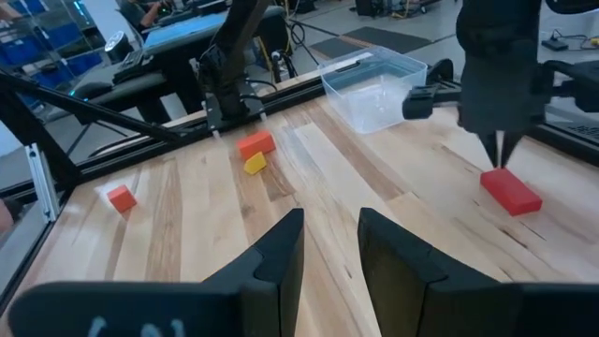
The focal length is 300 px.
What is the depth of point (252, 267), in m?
0.064
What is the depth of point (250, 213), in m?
0.420
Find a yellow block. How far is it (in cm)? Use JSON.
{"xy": [255, 164], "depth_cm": 49.4}
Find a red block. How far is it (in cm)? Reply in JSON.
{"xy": [520, 201], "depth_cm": 31.1}
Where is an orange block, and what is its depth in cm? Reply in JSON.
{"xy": [258, 143], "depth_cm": 52.2}
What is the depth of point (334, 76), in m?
0.655
